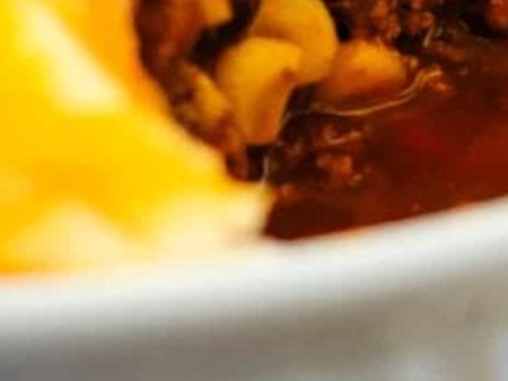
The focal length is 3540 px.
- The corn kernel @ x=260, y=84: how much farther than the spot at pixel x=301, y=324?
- 5.8 centimeters
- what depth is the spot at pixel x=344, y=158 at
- 34.6 centimeters
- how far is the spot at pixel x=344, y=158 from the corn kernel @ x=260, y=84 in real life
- 2.0 centimeters
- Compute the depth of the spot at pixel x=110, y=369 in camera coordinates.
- 27.4 centimeters
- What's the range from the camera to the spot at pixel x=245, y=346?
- 27.3 centimeters
